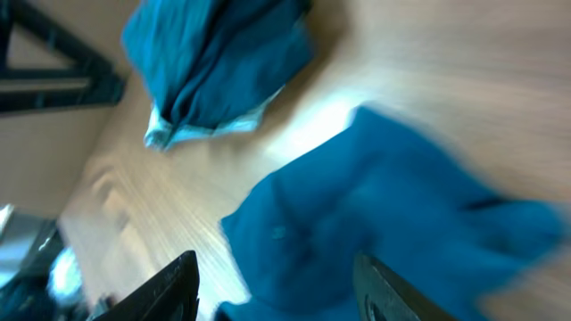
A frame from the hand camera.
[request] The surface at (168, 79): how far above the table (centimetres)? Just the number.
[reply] 10.8
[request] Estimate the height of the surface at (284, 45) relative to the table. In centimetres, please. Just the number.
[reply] 5.9
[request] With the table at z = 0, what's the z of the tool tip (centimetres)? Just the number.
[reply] 19.3
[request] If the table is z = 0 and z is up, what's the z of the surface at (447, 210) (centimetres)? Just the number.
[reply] 3.9
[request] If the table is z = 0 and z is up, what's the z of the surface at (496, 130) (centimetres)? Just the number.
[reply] 0.0
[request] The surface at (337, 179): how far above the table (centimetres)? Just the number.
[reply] 6.4
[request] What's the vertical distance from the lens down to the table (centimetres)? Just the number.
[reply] 27.5
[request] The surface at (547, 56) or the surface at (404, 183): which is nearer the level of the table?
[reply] surface at (547, 56)
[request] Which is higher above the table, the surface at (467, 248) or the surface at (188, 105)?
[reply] surface at (188, 105)
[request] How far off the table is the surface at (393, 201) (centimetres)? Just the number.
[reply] 5.1
